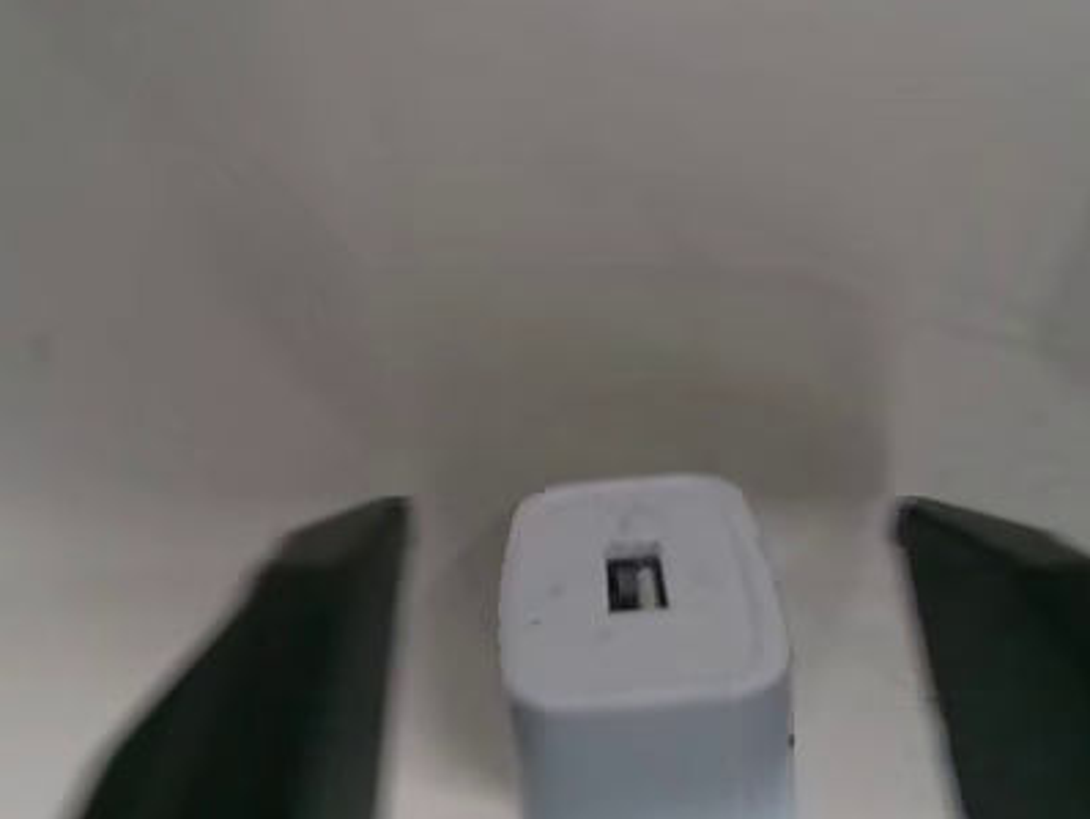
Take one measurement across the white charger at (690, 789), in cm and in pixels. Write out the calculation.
True size ≈ 2.2 cm
Opposite edges: (522, 797), (792, 785)
Apparent size = sqrt((792 - 522)^2 + (797 - 785)^2) = 270 px
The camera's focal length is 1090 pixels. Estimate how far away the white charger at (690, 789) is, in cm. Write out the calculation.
Depth = focal length * true size / apparent size = 1090 * 2.2 / 270 = 8.9 cm
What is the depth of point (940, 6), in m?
0.10
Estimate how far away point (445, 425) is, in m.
0.11
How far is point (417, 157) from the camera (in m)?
0.10
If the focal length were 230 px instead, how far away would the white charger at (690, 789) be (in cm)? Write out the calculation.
Depth = focal length * true size / apparent size = 230 * 2.2 / 270 = 1.9 cm
